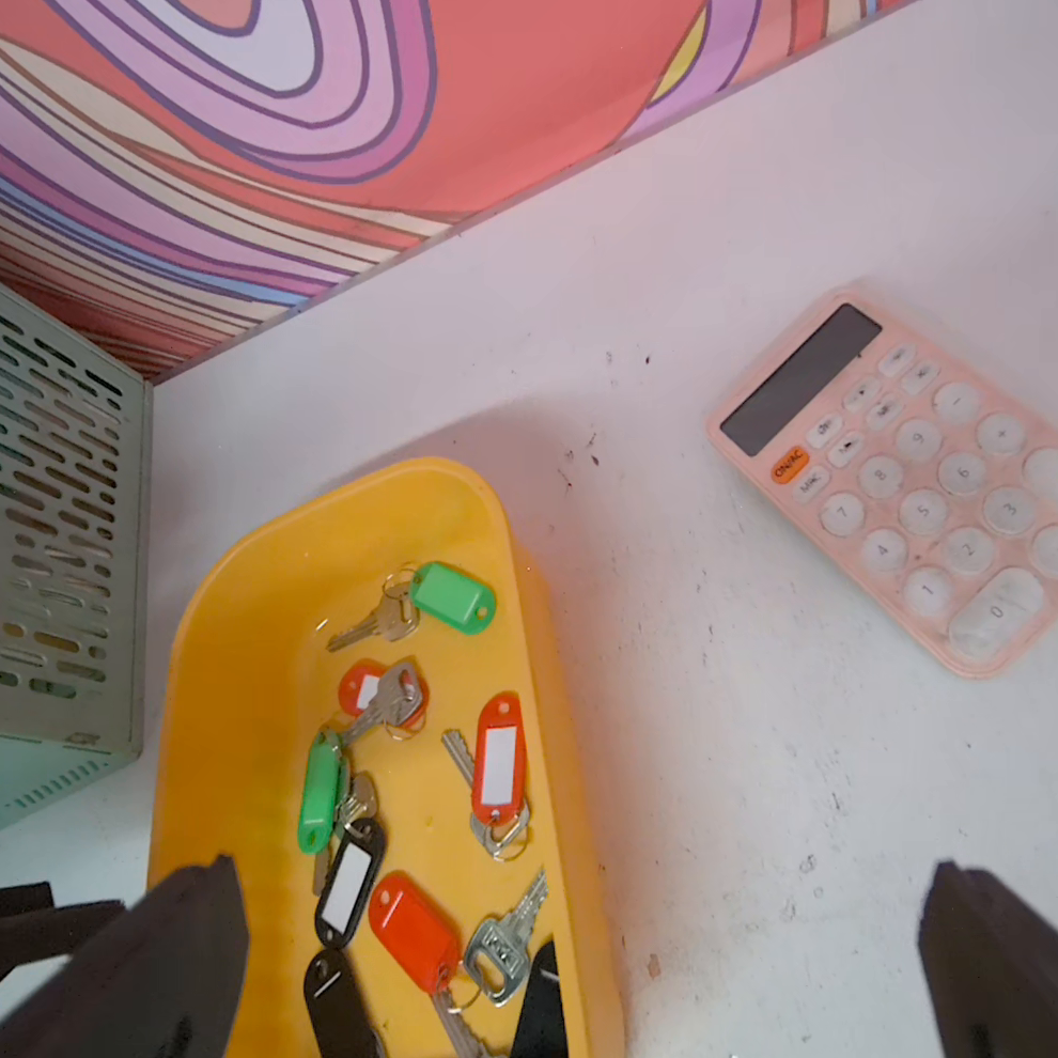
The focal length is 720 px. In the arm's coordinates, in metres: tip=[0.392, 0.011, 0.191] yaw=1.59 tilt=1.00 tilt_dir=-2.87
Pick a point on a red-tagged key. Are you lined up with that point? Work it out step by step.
Red-tagged key: pixel (418, 934)
Where the gripper would land if it went straight down: (786, 919)
Error right in the picture ≈ -0.146 m
Error up in the picture ≈ -0.007 m
Picture right, in the arm's axes = (cos(yaw), sin(yaw)) = (cos(1.59), sin(1.59)) = (-0.019, 1.000)
Picture up, in the arm's axes = (-sin(yaw), cos(yaw)) = (-1.000, -0.019)
Move = error right * picture right + error up * picture up = -0.146 * (-0.019, 1.000) + (-0.007) * (-1.000, -0.019) = (0.010, -0.146) m
Target = tip + move = (0.392, 0.011) + (0.010, -0.146) = (0.402, -0.135) m
Distance to move = sqrt(0.010^2 + (-0.146)^2) = 0.146 m
Lined up (within 0.02 m)? 0.146 >= 0.02, so no
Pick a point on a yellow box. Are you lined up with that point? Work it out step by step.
Yellow box: pixel (290, 587)
Where the gripper would land if it went straight down: (786, 919)
Error right in the picture ≈ -0.224 m
Error up in the picture ≈ 0.133 m
Picture right, in the arm's axes = (cos(yaw), sin(yaw)) = (cos(1.59), sin(1.59)) = (-0.019, 1.000)
Picture up, in the arm's axes = (-sin(yaw), cos(yaw)) = (-1.000, -0.019)
Move = error right * picture right + error up * picture up = -0.224 * (-0.019, 1.000) + 0.133 * (-1.000, -0.019) = (-0.129, -0.227) m
Target = tip + move = (0.392, 0.011) + (-0.129, -0.227) = (0.263, -0.216) m
Distance to move = sqrt((-0.129)^2 + (-0.227)^2) = 0.261 m
Lined up (within 0.02 m)? 0.261 >= 0.02, so no
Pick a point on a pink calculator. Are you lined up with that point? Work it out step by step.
Pink calculator: pixel (966, 511)
Where the gripper would land if it went straight down: (786, 919)
Error right in the picture ≈ 0.082 m
Error up in the picture ≈ 0.125 m
Picture right, in the arm's axes = (cos(yaw), sin(yaw)) = (cos(1.59), sin(1.59)) = (-0.019, 1.000)
Picture up, in the arm's axes = (-sin(yaw), cos(yaw)) = (-1.000, -0.019)
Move = error right * picture right + error up * picture up = 0.082 * (-0.019, 1.000) + 0.125 * (-1.000, -0.019) = (-0.127, 0.080) m
Target = tip + move = (0.392, 0.011) + (-0.127, 0.080) = (0.265, 0.091) m
Distance to move = sqrt((-0.127)^2 + 0.080^2) = 0.150 m
Lined up (within 0.02 m)? 0.150 >= 0.02, so no
